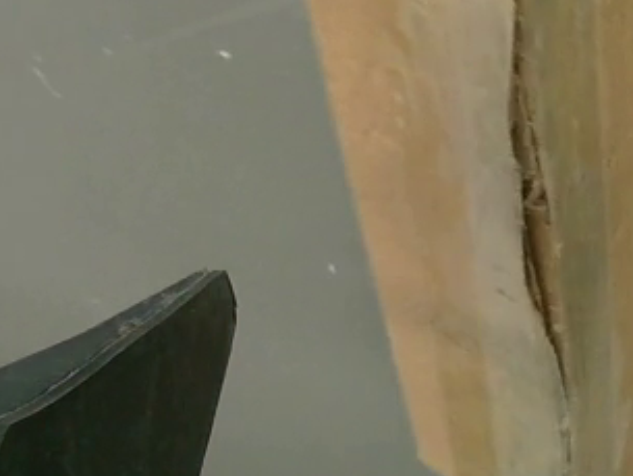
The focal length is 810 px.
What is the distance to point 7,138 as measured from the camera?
25.19 inches

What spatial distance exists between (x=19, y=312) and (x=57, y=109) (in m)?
0.145

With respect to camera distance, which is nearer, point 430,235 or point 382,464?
point 430,235

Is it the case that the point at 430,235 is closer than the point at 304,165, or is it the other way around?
the point at 430,235

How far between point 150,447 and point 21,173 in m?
0.544

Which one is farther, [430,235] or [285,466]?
[285,466]

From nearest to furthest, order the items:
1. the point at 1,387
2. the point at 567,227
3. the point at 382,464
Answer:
the point at 1,387 < the point at 567,227 < the point at 382,464

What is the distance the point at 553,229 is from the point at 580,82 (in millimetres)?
30

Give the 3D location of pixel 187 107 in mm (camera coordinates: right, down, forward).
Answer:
(-80, -84, 534)

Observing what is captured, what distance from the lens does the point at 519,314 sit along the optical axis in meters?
0.181

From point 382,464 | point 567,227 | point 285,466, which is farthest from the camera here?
point 285,466

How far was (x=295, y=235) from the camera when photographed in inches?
18.67

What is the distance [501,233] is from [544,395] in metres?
0.048

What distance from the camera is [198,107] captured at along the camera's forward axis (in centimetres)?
52.9

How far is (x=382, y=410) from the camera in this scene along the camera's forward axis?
16.92 inches

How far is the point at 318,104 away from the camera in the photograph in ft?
1.554

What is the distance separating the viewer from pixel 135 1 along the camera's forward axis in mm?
574

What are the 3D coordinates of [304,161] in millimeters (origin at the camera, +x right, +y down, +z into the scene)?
(-6, -45, 476)

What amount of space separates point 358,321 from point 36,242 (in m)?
0.274

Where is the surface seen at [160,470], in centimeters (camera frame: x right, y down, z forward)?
(-2.2, 3.3, 12.4)

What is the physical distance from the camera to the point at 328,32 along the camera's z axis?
0.176m

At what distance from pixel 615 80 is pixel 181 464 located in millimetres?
108

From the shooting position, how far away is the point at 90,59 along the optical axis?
0.595 meters
